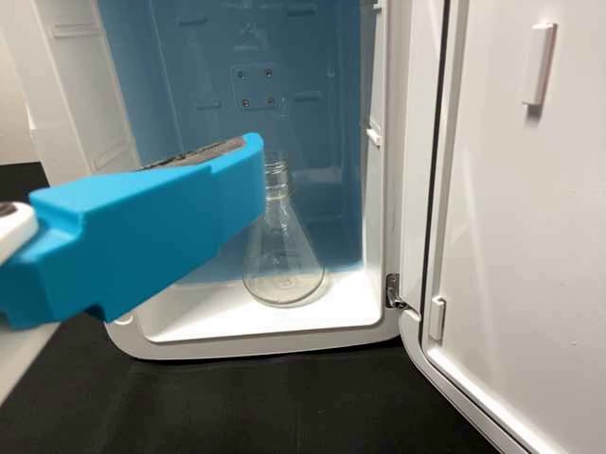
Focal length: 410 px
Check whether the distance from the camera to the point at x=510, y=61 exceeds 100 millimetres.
Yes
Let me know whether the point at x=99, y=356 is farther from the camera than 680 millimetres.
No
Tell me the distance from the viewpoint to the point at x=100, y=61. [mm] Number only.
303
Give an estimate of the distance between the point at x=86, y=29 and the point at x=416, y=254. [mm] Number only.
275
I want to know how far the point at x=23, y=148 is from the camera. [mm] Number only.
829
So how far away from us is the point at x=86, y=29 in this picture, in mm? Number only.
287
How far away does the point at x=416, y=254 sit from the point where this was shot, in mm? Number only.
284
